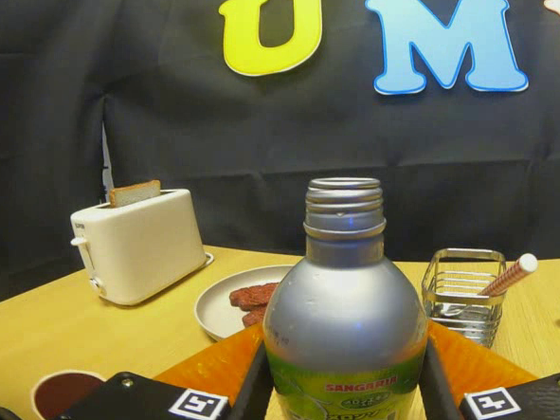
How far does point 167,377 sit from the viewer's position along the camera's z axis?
0.093 meters

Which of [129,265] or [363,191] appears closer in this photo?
[363,191]

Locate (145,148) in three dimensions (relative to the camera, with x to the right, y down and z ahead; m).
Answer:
(-0.399, -0.196, 0.832)

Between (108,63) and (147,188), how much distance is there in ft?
2.534

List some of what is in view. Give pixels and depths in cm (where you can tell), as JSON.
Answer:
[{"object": "clear holder", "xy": [462, 293]}, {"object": "cup", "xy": [63, 392]}, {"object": "orange mat", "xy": [209, 367], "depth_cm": 10.3}, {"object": "white toaster", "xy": [138, 244], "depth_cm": 44.3}, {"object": "wooden table", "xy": [29, 331]}, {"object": "plate", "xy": [222, 305], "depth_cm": 37.9}]

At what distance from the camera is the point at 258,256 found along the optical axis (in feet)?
1.866

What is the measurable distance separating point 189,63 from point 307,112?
0.395m

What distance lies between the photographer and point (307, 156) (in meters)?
0.622

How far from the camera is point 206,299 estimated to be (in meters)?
0.378

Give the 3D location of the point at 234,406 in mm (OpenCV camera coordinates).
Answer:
(-19, 70, 79)

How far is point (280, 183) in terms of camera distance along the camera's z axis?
0.657 m

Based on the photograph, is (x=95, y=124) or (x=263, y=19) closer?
(x=263, y=19)

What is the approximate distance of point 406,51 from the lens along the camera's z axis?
499 millimetres

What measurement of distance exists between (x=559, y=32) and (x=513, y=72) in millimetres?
186

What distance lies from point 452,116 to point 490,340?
1.501 feet

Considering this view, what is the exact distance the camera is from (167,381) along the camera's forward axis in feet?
0.295

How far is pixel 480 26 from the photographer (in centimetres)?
41.9

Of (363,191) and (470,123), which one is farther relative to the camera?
(470,123)
